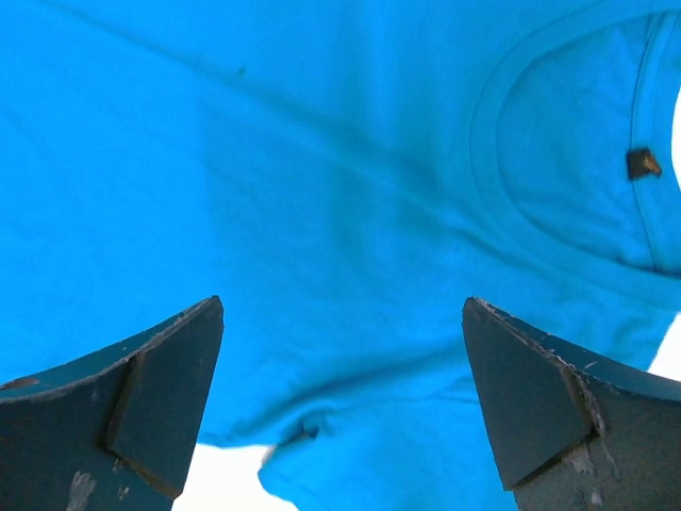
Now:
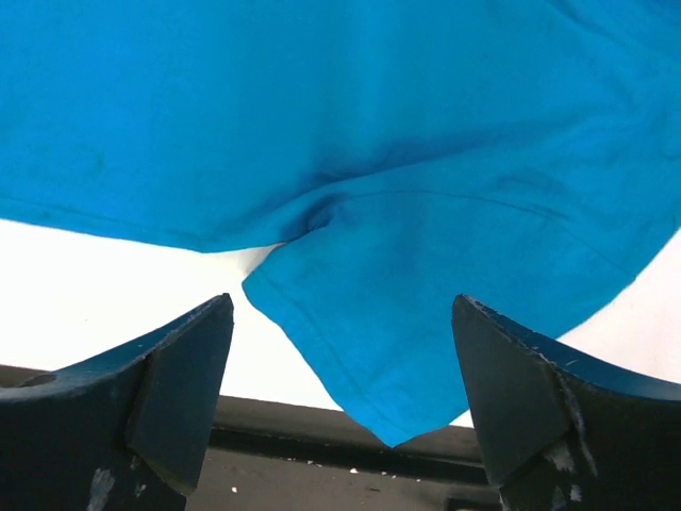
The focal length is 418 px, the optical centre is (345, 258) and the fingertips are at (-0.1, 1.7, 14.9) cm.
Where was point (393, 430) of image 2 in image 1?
out of view
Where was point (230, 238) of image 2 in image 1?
[242, 438]
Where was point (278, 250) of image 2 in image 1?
[281, 449]
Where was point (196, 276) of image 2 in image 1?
[219, 467]
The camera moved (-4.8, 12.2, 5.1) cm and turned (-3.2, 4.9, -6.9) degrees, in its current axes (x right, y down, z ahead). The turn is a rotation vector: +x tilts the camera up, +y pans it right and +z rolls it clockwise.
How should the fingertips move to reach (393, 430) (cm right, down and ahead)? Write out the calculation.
Match in image 1: out of view, so can't triangulate
Estimated depth ~ 27.9 cm
Right of the camera ~ 3.3 cm
Down from the camera ~ 11.6 cm
Offset = (right, down, depth) - fingertips = (3.3, 11.6, 27.9) - (-0.1, 1.7, 14.9) = (3.4, 9.9, 13.0) cm
Would closing now pinch that exact spot? no
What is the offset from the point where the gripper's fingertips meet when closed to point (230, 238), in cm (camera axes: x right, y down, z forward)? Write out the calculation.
Match in image 1: (242, 438)
Lens distortion: small
With the camera's turn undone = (242, 438) rotated by (3.2, -4.9, 6.9) degrees = (186, 400)
Shift in y = 400 - 238 = 162 px
Pixels from centre = 400 - 258 = 142 px
Depth = (focal length * move down - pixels from centre * move ahead) / shift = (418 * 12.2 - 142 * 5.1) / 162 = (5099.6 - 724.2) / 162 = 4375.4 / 162 = 27.0 cm
Right of the camera = (x - centre x) * depth / focal length = (230 - 345) * 27.0 / 418 = -7.4 cm
Down from the camera = (y - centre y) * depth / focal length = (238 - 258) * 27.0 / 418 = -1.3 cm
Offset = (right, down, depth) - fingertips = (-7.4, -1.3, 27.0) - (-0.1, 1.7, 14.9) = (-7.3, -3.0, 12.1) cm
Would closing now pinch that exact spot? no
